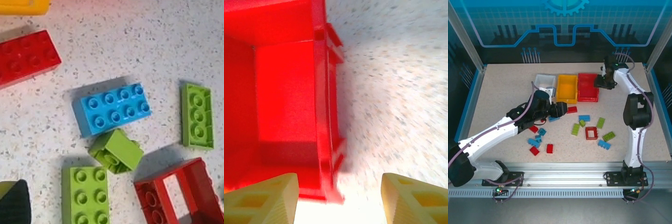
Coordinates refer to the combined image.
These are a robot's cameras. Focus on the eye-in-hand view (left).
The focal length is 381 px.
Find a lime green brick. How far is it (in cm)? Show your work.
Pixel: (86, 210)
Endpoints: (61, 212), (109, 211)
Apparent size = √((109 − 61)² + (212 − 211)²) = 48 px
True size ≈ 3.6 cm
Distance from the camera = focal length × true size ÷ apparent size = 381 × 3.6 ÷ 48 = 28.6 cm
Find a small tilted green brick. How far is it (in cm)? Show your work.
Pixel: (116, 150)
Endpoints: (100, 135), (135, 168)
Apparent size = √((135 − 100)² + (168 − 135)²) = 48 px
True size ≈ 3.9 cm
Distance from the camera = focal length × true size ÷ apparent size = 381 × 3.9 ÷ 48 = 31.0 cm
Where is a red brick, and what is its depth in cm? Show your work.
Pixel: (15, 60)
Endpoints: (7, 40), (22, 80)
Apparent size = √((22 − 7)² + (80 − 40)²) = 43 px
True size ≈ 3.4 cm
Distance from the camera = focal length × true size ÷ apparent size = 381 × 3.4 ÷ 43 = 30.1 cm
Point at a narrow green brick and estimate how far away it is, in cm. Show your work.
Pixel: (198, 115)
Endpoints: (195, 84), (197, 147)
Apparent size = √((197 − 195)² + (147 − 84)²) = 63 px
True size ≈ 6.4 cm
Distance from the camera = focal length × true size ÷ apparent size = 381 × 6.4 ÷ 63 = 38.7 cm
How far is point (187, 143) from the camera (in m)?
0.362
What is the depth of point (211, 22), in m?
0.457
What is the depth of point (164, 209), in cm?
30.3
